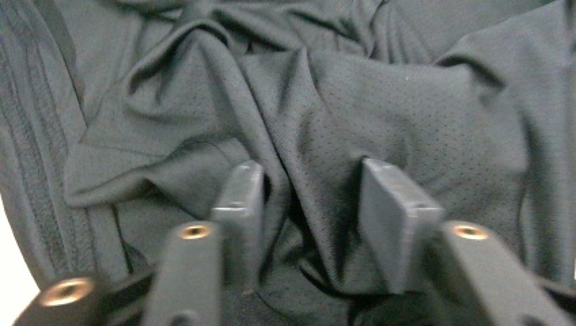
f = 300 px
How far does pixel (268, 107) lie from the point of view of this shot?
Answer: 10.4 cm
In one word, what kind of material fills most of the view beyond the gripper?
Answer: Fabric
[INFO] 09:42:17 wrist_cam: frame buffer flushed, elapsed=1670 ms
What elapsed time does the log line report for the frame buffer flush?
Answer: 1670 ms
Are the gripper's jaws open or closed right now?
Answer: They are open
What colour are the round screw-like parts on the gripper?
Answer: Gold or brass-coloured
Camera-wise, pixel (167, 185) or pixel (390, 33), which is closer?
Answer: Pixel (167, 185)
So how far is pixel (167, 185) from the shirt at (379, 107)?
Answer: 7.7 cm
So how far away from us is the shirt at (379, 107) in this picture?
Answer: 10.2 cm
